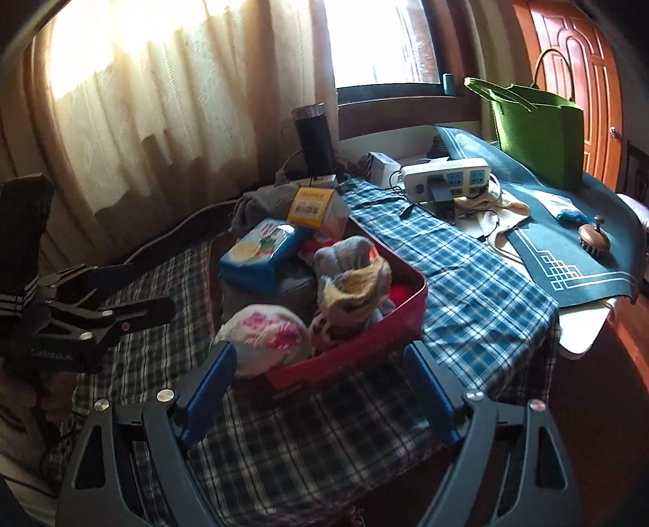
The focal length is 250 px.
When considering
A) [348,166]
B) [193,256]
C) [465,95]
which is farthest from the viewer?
[465,95]

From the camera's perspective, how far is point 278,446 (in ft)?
0.533

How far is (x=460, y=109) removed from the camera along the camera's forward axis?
75.9 cm

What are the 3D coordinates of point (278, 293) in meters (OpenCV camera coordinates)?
(-0.034, 0.014, 0.207)

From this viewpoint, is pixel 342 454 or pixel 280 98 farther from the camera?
pixel 280 98

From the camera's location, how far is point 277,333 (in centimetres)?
15.7

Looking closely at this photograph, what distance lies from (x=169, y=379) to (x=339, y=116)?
2.544ft

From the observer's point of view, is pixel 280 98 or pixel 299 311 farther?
pixel 280 98

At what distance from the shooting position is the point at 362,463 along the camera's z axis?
14.0 centimetres

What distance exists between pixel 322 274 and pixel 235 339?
0.255 ft

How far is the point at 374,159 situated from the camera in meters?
0.546

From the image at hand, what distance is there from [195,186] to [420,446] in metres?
0.706

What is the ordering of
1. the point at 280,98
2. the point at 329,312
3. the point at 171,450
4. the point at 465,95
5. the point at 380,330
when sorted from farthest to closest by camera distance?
1. the point at 465,95
2. the point at 280,98
3. the point at 380,330
4. the point at 329,312
5. the point at 171,450

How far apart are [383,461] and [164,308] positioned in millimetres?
182

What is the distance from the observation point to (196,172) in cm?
55.6

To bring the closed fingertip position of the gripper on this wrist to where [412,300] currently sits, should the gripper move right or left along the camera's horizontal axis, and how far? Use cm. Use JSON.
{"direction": "right", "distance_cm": 6.8}

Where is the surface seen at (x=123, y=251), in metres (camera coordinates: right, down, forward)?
(-0.589, -0.077, 0.579)

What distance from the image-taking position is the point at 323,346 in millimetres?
190

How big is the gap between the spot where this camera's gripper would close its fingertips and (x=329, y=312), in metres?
0.020

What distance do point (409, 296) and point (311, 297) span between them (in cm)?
8.4

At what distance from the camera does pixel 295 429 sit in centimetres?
17.2

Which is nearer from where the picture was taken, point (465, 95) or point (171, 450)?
point (171, 450)

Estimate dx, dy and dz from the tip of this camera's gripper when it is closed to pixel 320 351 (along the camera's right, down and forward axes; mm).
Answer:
(0, 22, 61)

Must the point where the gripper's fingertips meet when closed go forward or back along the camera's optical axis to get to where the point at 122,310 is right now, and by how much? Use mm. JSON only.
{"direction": "back", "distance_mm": 18}

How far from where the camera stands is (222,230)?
484mm

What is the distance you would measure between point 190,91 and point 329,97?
356 millimetres

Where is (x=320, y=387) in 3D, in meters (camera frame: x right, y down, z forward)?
(0.001, 0.093, 0.195)
